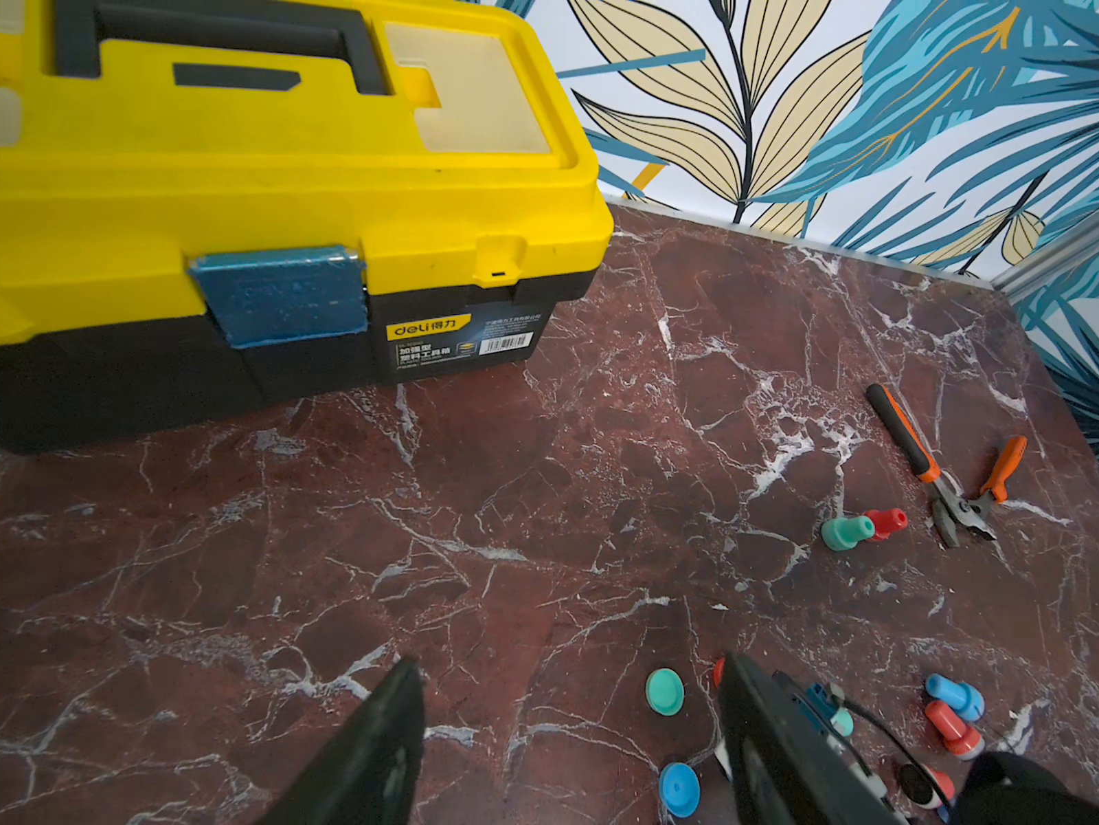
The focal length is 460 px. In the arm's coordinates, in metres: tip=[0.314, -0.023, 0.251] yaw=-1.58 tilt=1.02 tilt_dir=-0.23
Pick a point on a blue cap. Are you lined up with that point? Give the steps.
Blue cap: at (681, 792)
Where the gripper would land if lowered vertically: (447, 683)
Gap right in the image ≈ 0.158 m
Gap up in the image ≈ -0.059 m
Image right, in the arm's axes = (cos(yaw), sin(yaw)) = (cos(-1.58), sin(-1.58)) = (-0.009, -1.000)
Image up, in the arm's axes = (-sin(yaw), cos(yaw)) = (1.000, -0.009)
Move = gap right × image right + gap up × image up = 0.158 × (-0.009, -1.000) + (-0.059) × (1.000, -0.009) = (-0.060, -0.157) m
Target = tip + move = (0.314, -0.023) + (-0.060, -0.157) = (0.254, -0.180) m
Distance to move = √((-0.060)² + (-0.157)²) = 0.168 m
Lined up (within 0.02 m)? 0.168 ≥ 0.02, so no
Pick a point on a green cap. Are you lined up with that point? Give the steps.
Green cap: at (663, 683)
Where the gripper would land if lowered vertically: (447, 683)
Gap right in the image ≈ 0.150 m
Gap up in the image ≈ 0.000 m
Image right, in the arm's axes = (cos(yaw), sin(yaw)) = (cos(-1.58), sin(-1.58)) = (-0.009, -1.000)
Image up, in the arm's axes = (-sin(yaw), cos(yaw)) = (1.000, -0.009)
Move = gap right × image right + gap up × image up = 0.150 × (-0.009, -1.000) + 0.000 × (1.000, -0.009) = (-0.001, -0.150) m
Target = tip + move = (0.314, -0.023) + (-0.001, -0.150) = (0.313, -0.173) m
Distance to move = √((-0.001)² + (-0.150)²) = 0.150 m
Lined up (within 0.02 m)? 0.150 ≥ 0.02, so no
